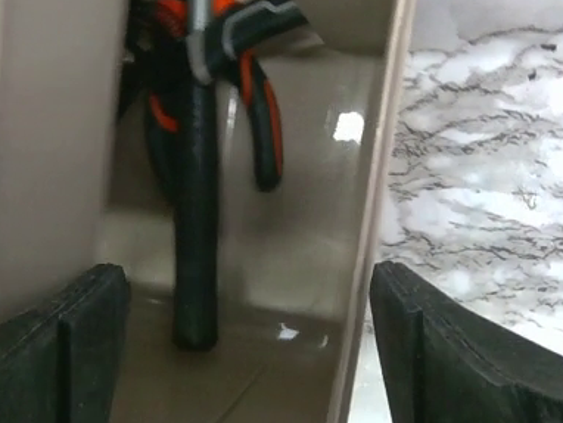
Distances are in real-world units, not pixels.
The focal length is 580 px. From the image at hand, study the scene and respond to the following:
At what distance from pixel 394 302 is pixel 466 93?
0.152 metres

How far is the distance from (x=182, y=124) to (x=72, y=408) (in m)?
0.169

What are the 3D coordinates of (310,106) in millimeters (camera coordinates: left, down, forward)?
(-13, -48, 266)

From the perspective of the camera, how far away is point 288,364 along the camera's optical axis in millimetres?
258

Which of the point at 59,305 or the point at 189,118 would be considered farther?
the point at 189,118

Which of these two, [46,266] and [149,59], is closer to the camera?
[46,266]

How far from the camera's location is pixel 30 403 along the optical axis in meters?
0.089

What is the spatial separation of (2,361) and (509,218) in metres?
0.215

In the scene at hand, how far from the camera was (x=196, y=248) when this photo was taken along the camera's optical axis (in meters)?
0.259

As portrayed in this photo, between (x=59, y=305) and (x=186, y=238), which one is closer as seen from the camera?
(x=59, y=305)

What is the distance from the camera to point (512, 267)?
248mm

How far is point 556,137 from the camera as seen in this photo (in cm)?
24.1

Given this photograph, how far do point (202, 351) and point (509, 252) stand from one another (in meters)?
0.141

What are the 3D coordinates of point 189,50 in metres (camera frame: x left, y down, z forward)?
(0.040, -0.069, 0.246)

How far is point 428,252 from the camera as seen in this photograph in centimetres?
25.7

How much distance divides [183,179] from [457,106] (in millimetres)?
125

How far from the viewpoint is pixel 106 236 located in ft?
0.981

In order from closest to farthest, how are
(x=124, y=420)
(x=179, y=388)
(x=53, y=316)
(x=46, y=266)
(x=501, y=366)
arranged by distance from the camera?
(x=501, y=366) < (x=53, y=316) < (x=46, y=266) < (x=124, y=420) < (x=179, y=388)

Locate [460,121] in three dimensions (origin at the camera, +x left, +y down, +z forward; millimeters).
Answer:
(-77, -39, 251)

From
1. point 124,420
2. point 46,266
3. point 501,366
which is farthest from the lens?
point 124,420

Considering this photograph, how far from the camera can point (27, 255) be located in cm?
12.2

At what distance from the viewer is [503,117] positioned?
0.246 metres

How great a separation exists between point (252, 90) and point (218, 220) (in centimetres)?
6.3
